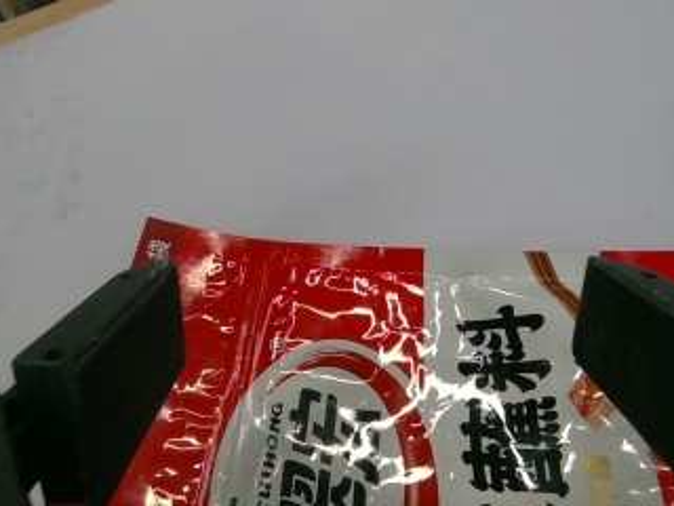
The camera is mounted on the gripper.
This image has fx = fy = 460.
- Estimate how far from the lens the red pouch seen at (378, 370) is. Report lengths in inches.
- The camera is 5.8 inches from the red pouch seen at (378, 370).
- For the point at (203, 445) and the point at (390, 117), whose distance to the camera is larger?
- The point at (390, 117) is further.
- Distance of the point at (569, 342) from the lens in inches?
- About 5.4 inches.
- How far is the point at (375, 327) from me, looking through this camera in inches?
- That's 6.1 inches.
- Find out if the point at (146, 475) is farther than 9 inches from the camera
Yes or no?
- no
- Estimate the camera's range to the point at (502, 382). Report lengths in inches.
- 5.5 inches or so.
- What is the distance between the camera and the point at (182, 452) in inches?
- I'd say 5.3 inches.
